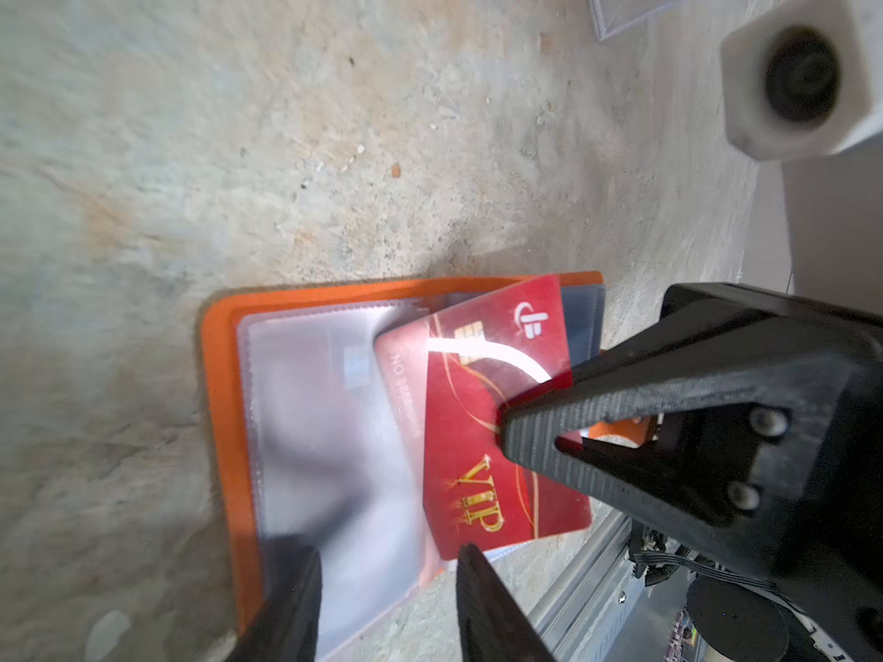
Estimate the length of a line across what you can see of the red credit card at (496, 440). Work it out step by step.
Actual span ≈ 8.0 cm
Opposite edges: (464, 302), (520, 541)
Span in pixels = √((520 - 464)² + (541 - 302)²) = 245 px
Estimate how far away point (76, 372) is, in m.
0.064
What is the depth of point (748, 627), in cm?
57.6
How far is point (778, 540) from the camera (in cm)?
9.9
